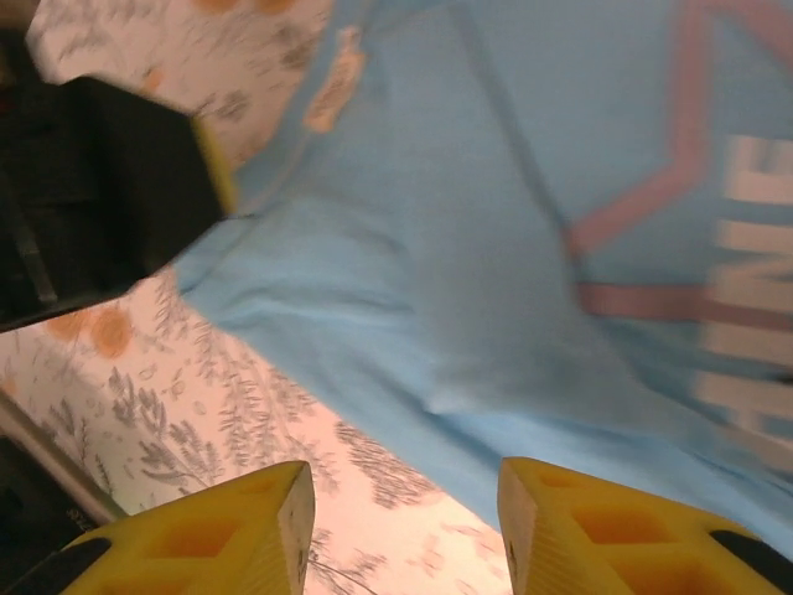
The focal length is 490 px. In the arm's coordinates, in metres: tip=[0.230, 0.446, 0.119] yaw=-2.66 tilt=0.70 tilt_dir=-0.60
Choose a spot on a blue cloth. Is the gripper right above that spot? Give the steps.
Blue cloth: pixel (400, 272)
Spot straight below the gripper: (499, 428)
Offset right in the image ≈ -0.038 m
Offset up in the image ≈ 0.064 m
Image right, in the arm's axes = (cos(yaw), sin(yaw)) = (cos(-2.66), sin(-2.66)) = (-0.886, -0.463)
Image up, in the arm's axes = (-sin(yaw), cos(yaw)) = (0.463, -0.886)
Move = offset right * image right + offset up * image up = -0.038 * (-0.886, -0.463) + 0.064 * (0.463, -0.886) = (0.063, -0.039) m
Goal = tip + move = (0.230, 0.446) + (0.063, -0.039) = (0.293, 0.407) m
Distance to move = sqrt(0.063^2 + (-0.039)^2) = 0.074 m
Lined up (within 0.02 m)? 0.074 >= 0.02, so no
